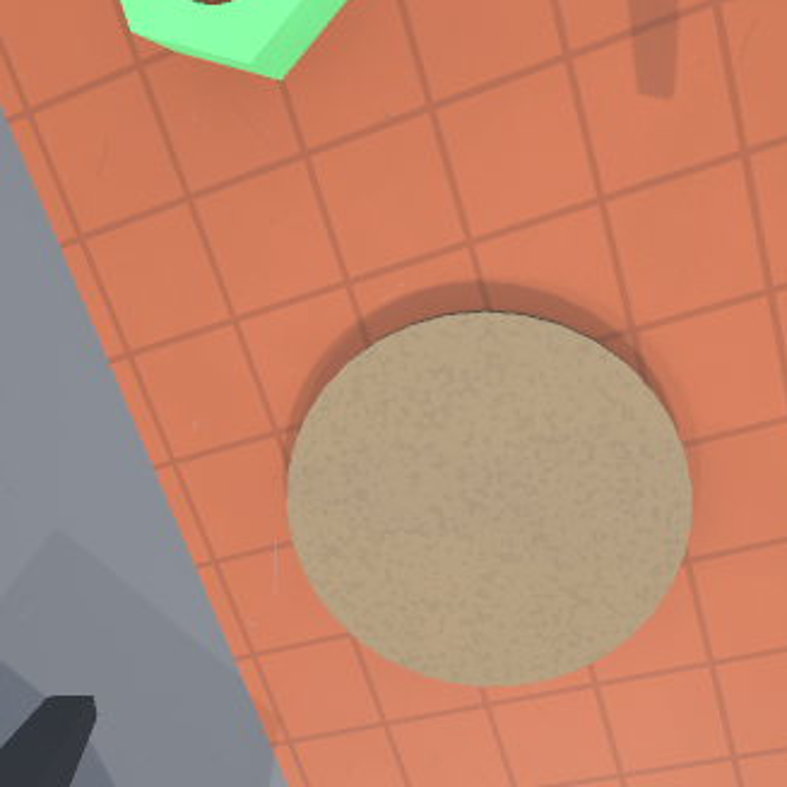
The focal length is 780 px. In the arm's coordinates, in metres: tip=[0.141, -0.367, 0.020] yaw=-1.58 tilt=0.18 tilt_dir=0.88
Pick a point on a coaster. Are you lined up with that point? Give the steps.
Coaster: pixel (489, 499)
Going straight down, the gripper lands at: (473, 530)
Gap right in the image ≈ 0.003 m
Gap up in the image ≈ 0.007 m
Image right, in the arm's axes = (cos(yaw), sin(yaw)) = (cos(-1.58), sin(-1.58)) = (-0.009, -1.000)
Image up, in the arm's axes = (-sin(yaw), cos(yaw)) = (1.000, -0.009)
Move = gap right × image right + gap up × image up = 0.003 × (-0.009, -1.000) + 0.007 × (1.000, -0.009) = (0.007, -0.003) m
Target = tip + move = (0.141, -0.367) + (0.007, -0.003) = (0.148, -0.370) m
Length of the move = √(0.007² + (-0.003)²) = 0.008 m
Lined up (within 0.02 m)? 0.008 < 0.02, so yes
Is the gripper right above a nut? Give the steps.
Nut: pixel (249, 25)
Going straight down, the gripper lands at: (473, 530)
Gap right in the image ≈ -0.042 m
Gap up in the image ≈ 0.099 m
Image right, in the arm's axes = (cos(yaw), sin(yaw)) = (cos(-1.58), sin(-1.58)) = (-0.009, -1.000)
Image up, in the arm's axes = (-sin(yaw), cos(yaw)) = (1.000, -0.009)
Move = gap right × image right + gap up × image up = -0.042 × (-0.009, -1.000) + 0.099 × (1.000, -0.009) = (0.099, 0.041) m
Target = tip + move = (0.141, -0.367) + (0.099, 0.041) = (0.240, -0.326) m
Length of the move = √(0.099² + 0.041²) = 0.107 m
Lined up (within 0.02 m)? 0.107 ≥ 0.02, so no
